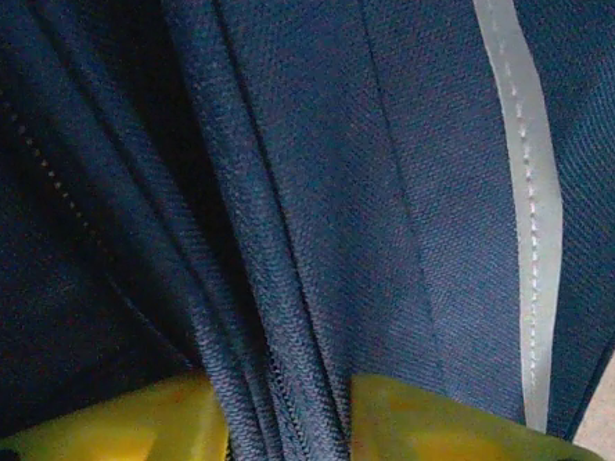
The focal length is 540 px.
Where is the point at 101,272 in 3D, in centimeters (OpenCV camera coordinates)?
(-3.2, 0.6, 8.3)

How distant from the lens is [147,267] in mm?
80

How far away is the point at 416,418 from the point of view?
7.4 cm

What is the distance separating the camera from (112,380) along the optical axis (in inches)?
3.34

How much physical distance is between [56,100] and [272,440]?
0.200 feet

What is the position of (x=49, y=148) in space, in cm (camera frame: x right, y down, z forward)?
(-3.6, -1.1, 7.3)

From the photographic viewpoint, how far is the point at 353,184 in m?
0.100

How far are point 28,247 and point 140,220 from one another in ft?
0.056

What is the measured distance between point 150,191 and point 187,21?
2.4 cm

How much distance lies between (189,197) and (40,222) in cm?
2.2

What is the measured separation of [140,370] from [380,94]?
0.065 meters

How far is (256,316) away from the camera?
86 mm

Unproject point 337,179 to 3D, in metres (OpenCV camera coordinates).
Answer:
(0.005, -0.009, 0.095)

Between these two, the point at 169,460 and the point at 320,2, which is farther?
the point at 320,2

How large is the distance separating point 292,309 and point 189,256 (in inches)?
0.73

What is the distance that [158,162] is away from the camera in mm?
76

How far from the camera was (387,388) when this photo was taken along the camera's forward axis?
8.4cm

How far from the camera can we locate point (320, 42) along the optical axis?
8.7cm

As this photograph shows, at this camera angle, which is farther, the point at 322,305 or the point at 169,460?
the point at 322,305

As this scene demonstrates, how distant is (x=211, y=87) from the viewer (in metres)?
0.073
